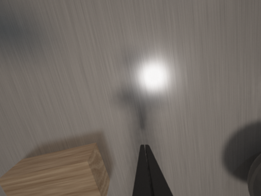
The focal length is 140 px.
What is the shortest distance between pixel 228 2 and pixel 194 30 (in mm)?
28

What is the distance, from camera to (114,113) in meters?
0.122

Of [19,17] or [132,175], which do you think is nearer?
[19,17]

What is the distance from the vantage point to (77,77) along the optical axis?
0.377 ft

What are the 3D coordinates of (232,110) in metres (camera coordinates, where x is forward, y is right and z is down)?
(0.117, 0.088, 0.011)

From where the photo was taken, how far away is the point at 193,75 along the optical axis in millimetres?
111

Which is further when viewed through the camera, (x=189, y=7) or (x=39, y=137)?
(x=39, y=137)

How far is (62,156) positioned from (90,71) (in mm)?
79

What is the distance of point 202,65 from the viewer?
0.109 meters

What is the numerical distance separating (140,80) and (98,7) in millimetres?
63

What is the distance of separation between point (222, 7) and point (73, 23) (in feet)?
0.364

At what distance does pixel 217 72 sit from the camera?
0.361 ft

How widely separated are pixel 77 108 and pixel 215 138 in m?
0.128

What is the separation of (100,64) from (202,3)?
0.087 meters

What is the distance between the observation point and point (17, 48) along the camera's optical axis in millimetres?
111

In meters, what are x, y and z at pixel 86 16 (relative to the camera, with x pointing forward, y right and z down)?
(0.103, -0.033, -0.061)

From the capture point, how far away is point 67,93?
11.9cm

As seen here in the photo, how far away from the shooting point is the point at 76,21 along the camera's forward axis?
104 millimetres

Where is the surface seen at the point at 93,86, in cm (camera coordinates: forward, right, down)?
(11.6, -3.2, -0.9)

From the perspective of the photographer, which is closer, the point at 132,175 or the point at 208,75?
the point at 208,75

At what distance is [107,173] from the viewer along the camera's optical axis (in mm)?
136
